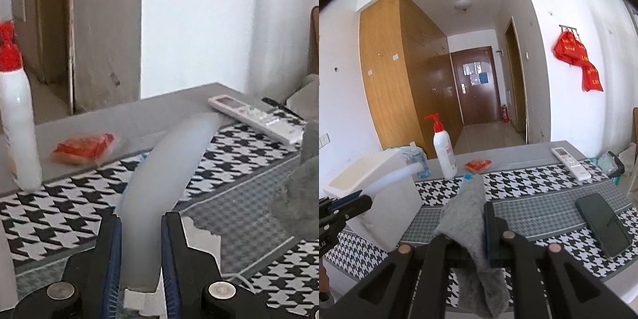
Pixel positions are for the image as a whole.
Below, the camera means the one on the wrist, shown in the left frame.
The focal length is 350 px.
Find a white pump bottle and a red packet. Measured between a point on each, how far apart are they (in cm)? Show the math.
White pump bottle: pixel (18, 129), depth ≈ 37.1 cm
Red packet: pixel (83, 147), depth ≈ 46.5 cm
Offset in the image plane ≈ 6.3 cm
Depth offset = 46.5 - 37.1 = 9.4 cm
Straight-line distance = √(offset in the image plane² + depth offset²) = √(6.3² + 9.4²) = 11.3 cm
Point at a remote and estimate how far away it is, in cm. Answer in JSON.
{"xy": [256, 118], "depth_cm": 56.1}
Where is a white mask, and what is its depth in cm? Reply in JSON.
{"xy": [196, 238], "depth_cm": 32.9}
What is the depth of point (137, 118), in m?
0.593
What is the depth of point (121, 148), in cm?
50.4
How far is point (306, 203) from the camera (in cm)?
17.1
